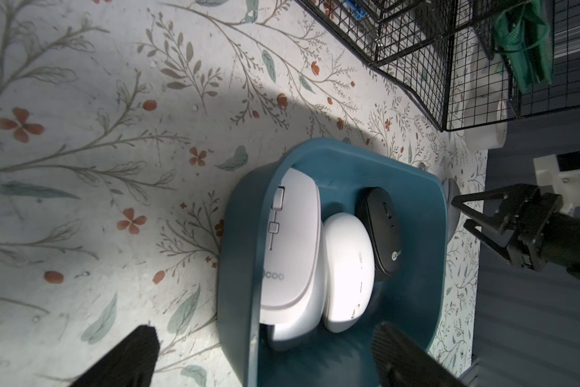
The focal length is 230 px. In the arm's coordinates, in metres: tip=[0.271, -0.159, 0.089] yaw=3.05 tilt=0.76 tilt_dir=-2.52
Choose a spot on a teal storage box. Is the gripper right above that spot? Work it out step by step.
Teal storage box: at (323, 375)
Spot straight below the gripper: (248, 324)
Error right in the picture ~ 0.085 m
Error up in the picture ~ -0.073 m
Picture right, in the arm's axes = (cos(yaw), sin(yaw)) = (cos(3.05), sin(3.05)) = (-0.996, 0.091)
Picture up, in the arm's axes = (-sin(yaw), cos(yaw)) = (-0.091, -0.996)
Move = error right * picture right + error up * picture up = 0.085 * (-0.996, 0.091) + (-0.073) * (-0.091, -0.996) = (-0.078, 0.080) m
New position = tip + move = (0.271, -0.159) + (-0.078, 0.080) = (0.193, -0.079) m
Distance to move = sqrt((-0.078)**2 + 0.080**2) = 0.112 m
Lined up (within 0.02 m)? 0.112 >= 0.02, so no
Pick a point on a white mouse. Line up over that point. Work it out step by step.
White mouse: at (345, 238)
Spot straight below the gripper: (248, 324)
Error right in the picture ~ 0.125 m
Error up in the picture ~ 0.021 m
Picture right, in the arm's axes = (cos(yaw), sin(yaw)) = (cos(3.05), sin(3.05)) = (-0.996, 0.091)
Picture up, in the arm's axes = (-sin(yaw), cos(yaw)) = (-0.091, -0.996)
Move = error right * picture right + error up * picture up = 0.125 * (-0.996, 0.091) + 0.021 * (-0.091, -0.996) = (-0.126, -0.010) m
New position = tip + move = (0.271, -0.159) + (-0.126, -0.010) = (0.145, -0.169) m
Distance to move = sqrt((-0.126)**2 + (-0.010)**2) = 0.126 m
Lined up before moving (within 0.02 m)? 0.126 >= 0.02, so no
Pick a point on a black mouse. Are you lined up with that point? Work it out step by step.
Black mouse: at (375, 210)
Spot straight below the gripper: (248, 324)
Error right in the picture ~ 0.182 m
Error up in the picture ~ 0.045 m
Picture right, in the arm's axes = (cos(yaw), sin(yaw)) = (cos(3.05), sin(3.05)) = (-0.996, 0.091)
Picture up, in the arm's axes = (-sin(yaw), cos(yaw)) = (-0.091, -0.996)
Move = error right * picture right + error up * picture up = 0.182 * (-0.996, 0.091) + 0.045 * (-0.091, -0.996) = (-0.185, -0.028) m
New position = tip + move = (0.271, -0.159) + (-0.185, -0.028) = (0.086, -0.187) m
Distance to move = sqrt((-0.185)**2 + (-0.028)**2) = 0.187 m
Lined up (within 0.02 m)? 0.187 >= 0.02, so no
